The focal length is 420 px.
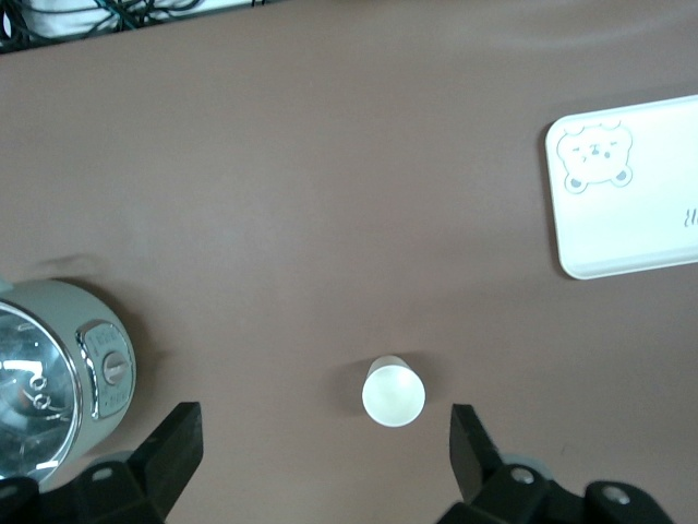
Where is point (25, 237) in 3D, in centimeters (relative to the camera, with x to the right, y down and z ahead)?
(-46.7, -4.2, 59.8)

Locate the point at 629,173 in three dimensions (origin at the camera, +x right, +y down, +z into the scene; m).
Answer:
(0.378, -0.128, 0.572)

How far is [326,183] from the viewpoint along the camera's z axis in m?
0.584

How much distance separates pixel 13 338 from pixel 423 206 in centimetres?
54.2

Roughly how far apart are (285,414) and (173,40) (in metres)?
0.544

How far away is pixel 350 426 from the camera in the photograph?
61.0cm

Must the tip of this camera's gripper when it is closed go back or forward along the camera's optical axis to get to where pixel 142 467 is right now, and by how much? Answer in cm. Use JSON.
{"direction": "back", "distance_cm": 5.0}

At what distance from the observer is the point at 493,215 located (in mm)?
583

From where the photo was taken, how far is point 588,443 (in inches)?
23.75

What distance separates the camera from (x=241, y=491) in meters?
0.621

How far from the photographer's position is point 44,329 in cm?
46.9

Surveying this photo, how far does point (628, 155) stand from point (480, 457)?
60.4cm

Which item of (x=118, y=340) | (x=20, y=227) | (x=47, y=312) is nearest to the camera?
(x=47, y=312)

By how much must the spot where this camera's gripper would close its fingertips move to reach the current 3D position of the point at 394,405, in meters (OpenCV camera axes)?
(0.062, 0.110, 0.361)

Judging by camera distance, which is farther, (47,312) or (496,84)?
(496,84)

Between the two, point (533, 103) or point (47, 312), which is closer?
point (47, 312)

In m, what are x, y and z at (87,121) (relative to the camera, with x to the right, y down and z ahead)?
(-0.369, -0.202, 0.585)

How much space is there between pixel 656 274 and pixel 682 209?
0.095 metres

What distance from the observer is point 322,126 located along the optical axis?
0.578 meters

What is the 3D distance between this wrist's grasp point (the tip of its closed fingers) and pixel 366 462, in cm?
50.3

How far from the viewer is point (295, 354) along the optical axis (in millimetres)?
604

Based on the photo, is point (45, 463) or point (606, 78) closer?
point (45, 463)

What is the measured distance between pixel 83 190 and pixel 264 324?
318 millimetres

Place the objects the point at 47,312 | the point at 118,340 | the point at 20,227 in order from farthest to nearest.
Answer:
the point at 20,227 > the point at 118,340 > the point at 47,312

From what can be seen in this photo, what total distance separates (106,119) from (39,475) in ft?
1.505

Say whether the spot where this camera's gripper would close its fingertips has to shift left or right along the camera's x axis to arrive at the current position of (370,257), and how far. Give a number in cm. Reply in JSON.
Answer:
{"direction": "right", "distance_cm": 3.5}

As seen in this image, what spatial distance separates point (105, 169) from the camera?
58.9 centimetres
